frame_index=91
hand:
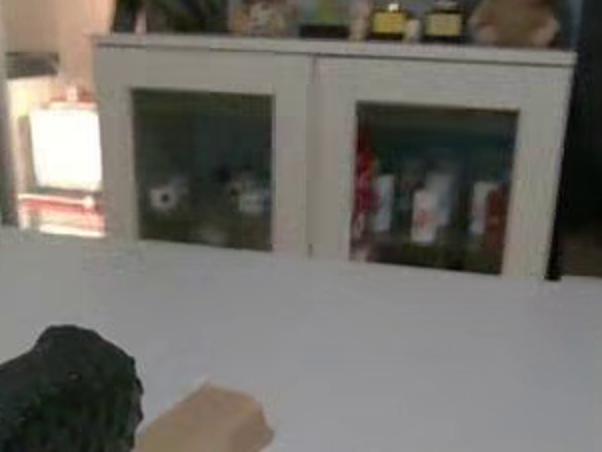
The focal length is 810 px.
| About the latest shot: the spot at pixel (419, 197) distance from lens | 46 in |
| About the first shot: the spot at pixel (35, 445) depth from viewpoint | 3 in |
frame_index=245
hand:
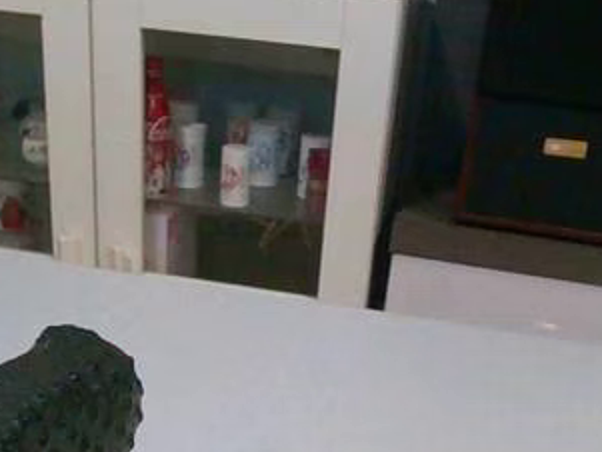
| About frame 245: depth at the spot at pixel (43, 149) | 42 in |
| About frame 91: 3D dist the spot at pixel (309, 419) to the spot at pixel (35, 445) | 14 in |
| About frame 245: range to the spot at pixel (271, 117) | 39 in |
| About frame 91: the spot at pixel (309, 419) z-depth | 17 in |
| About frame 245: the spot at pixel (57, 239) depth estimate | 41 in |
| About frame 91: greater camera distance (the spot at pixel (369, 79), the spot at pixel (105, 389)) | the spot at pixel (369, 79) |
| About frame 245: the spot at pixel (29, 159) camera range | 42 in |
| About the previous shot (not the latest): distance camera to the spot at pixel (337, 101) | 45 in |
